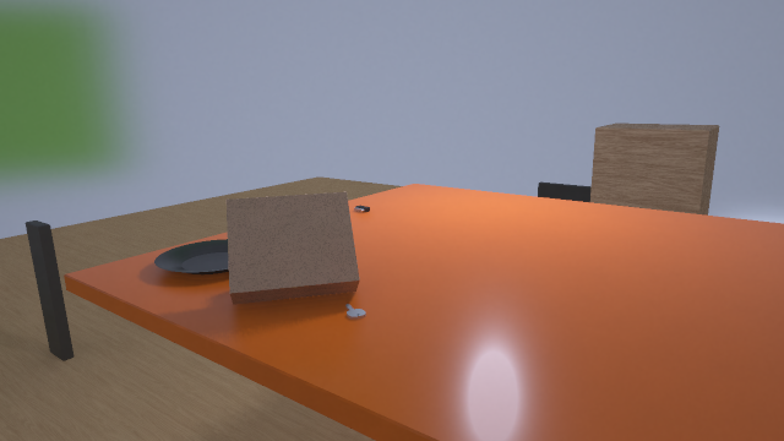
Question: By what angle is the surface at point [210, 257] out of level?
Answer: Around 1 degree

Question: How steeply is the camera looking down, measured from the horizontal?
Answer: Around 14 degrees

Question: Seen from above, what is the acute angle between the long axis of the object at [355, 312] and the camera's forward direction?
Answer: Around 26 degrees

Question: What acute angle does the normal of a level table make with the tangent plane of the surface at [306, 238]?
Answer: Around 39 degrees

